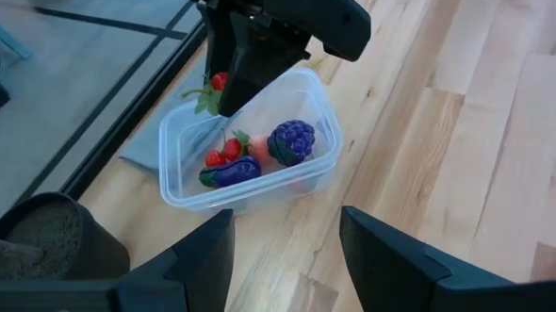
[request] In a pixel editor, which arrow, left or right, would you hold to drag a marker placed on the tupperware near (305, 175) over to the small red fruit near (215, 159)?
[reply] left
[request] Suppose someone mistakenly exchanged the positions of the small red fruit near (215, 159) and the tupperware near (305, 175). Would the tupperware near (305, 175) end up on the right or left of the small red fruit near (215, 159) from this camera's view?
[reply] left
